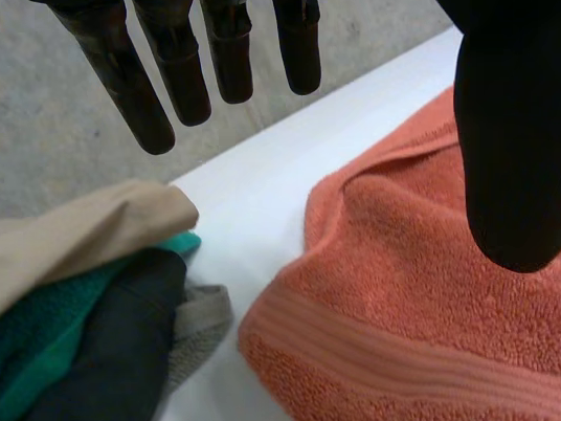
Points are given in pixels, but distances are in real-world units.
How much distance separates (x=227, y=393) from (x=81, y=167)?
0.423 meters

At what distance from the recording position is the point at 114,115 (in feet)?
1.757

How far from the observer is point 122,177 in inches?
22.01

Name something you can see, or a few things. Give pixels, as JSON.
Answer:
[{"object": "towel", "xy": [439, 328]}]

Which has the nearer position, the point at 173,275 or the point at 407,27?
the point at 173,275

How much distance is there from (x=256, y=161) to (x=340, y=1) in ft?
1.053

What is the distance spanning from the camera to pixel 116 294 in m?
0.221

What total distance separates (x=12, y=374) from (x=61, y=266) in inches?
1.92

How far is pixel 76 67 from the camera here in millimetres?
504

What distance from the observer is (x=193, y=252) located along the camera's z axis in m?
0.356

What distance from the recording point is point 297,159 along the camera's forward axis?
45.9 cm

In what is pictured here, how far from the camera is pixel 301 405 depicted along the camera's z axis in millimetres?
180

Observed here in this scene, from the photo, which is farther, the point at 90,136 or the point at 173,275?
the point at 90,136

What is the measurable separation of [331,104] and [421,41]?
260 millimetres

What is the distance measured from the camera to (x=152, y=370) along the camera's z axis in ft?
0.688

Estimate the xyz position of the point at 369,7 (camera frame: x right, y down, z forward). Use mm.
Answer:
(146, -331, 665)

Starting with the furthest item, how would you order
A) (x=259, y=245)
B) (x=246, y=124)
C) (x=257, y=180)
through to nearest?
(x=246, y=124) → (x=257, y=180) → (x=259, y=245)

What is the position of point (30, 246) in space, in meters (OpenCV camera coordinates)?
(-0.115, 0.017, 0.195)
